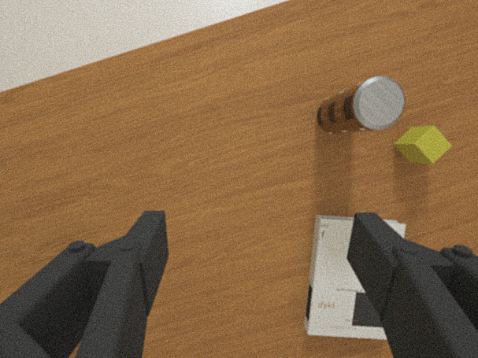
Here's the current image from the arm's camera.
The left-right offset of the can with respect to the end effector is 12 centimeters right.
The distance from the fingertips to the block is 38 centimeters.
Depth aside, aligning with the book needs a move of 15 centimeters right and 25 centimeters down.
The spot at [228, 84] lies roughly 36 centimeters from the fingertips.
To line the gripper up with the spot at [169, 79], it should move 10 centimeters left and 3 centimeters up.
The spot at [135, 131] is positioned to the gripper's left.
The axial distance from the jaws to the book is 26 centimeters.
